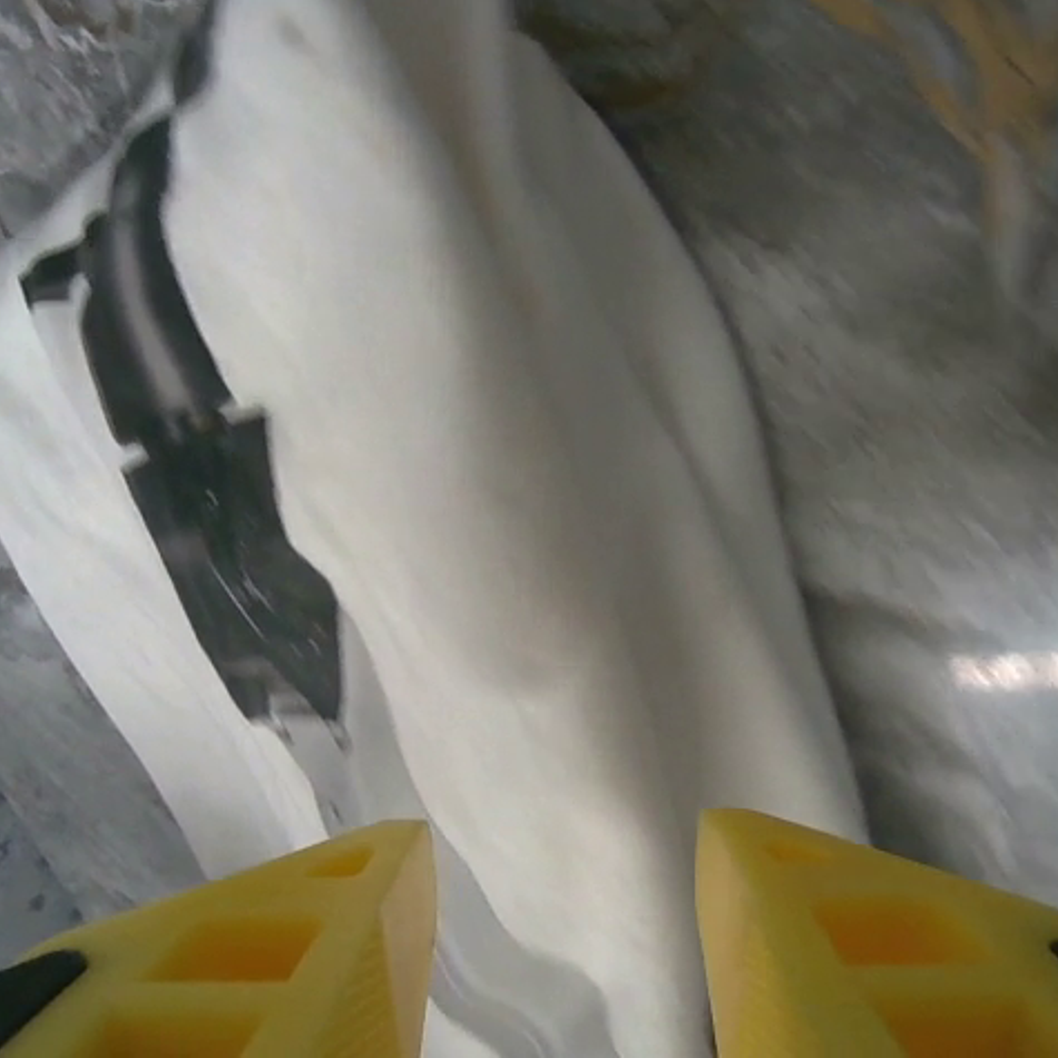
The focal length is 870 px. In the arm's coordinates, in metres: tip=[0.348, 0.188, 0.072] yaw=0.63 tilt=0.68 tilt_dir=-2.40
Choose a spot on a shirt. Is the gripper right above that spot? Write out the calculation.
Shirt: pixel (508, 435)
Where the gripper would land: (669, 744)
Gap right in the picture ≈ -0.021 m
Gap up in the picture ≈ 0.037 m
Picture right, in the arm's axes = (cos(yaw), sin(yaw)) = (cos(0.63), sin(0.63)) = (0.808, 0.589)
Picture up, in the arm's axes = (-sin(yaw), cos(yaw)) = (-0.589, 0.808)
Move = gap right · picture right + gap up · picture up = -0.021 · (0.808, 0.589) + 0.037 · (-0.589, 0.808) = (-0.039, 0.018) m
Target = tip + move = (0.348, 0.188) + (-0.039, 0.018) = (0.309, 0.206) m
Distance to move = √((-0.039)² + 0.018²) = 0.043 m
Lined up (within 0.02 m)? 0.043 ≥ 0.02, so no
